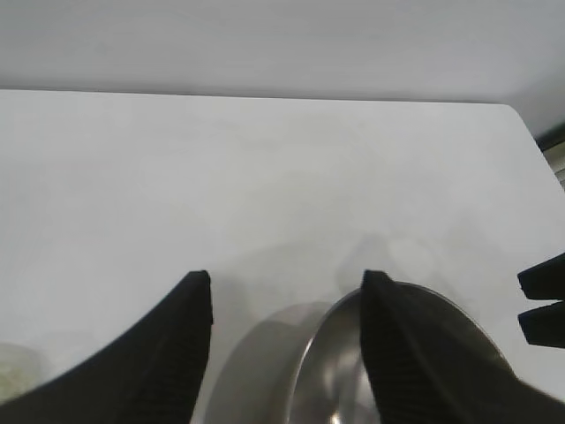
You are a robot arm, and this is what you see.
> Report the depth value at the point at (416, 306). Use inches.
3.9 in
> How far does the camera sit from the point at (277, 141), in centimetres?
45.8 cm
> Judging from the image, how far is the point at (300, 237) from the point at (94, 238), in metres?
0.175 m
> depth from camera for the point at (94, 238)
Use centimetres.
32.0 cm
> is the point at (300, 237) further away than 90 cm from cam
Nope
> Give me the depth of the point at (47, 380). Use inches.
10.6 in
